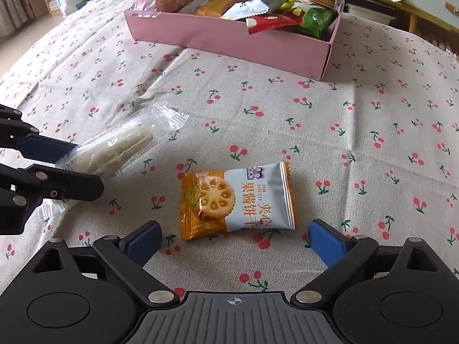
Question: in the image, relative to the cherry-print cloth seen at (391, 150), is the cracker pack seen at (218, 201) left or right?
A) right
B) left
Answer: B

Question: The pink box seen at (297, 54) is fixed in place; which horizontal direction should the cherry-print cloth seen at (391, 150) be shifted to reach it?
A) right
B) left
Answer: B

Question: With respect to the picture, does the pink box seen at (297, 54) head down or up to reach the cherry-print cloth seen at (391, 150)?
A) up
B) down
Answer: B

